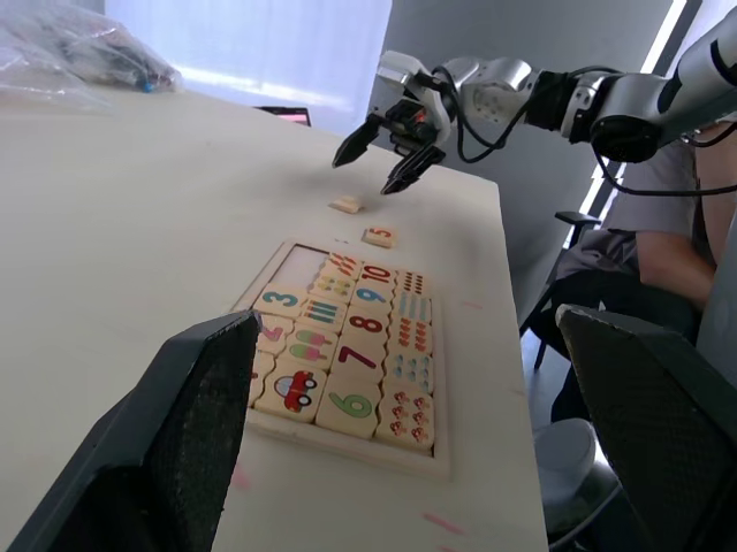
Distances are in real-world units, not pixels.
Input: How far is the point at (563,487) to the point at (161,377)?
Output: Around 16.1 inches.
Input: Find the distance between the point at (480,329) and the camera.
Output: Around 13.1 inches.
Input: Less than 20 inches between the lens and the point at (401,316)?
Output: Yes.
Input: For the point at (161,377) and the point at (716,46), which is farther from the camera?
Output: The point at (716,46).
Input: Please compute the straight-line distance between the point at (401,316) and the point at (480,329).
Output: Around 2.6 inches.
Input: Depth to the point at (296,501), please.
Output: Around 6.8 inches.
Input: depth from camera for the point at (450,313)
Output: Around 13.4 inches.
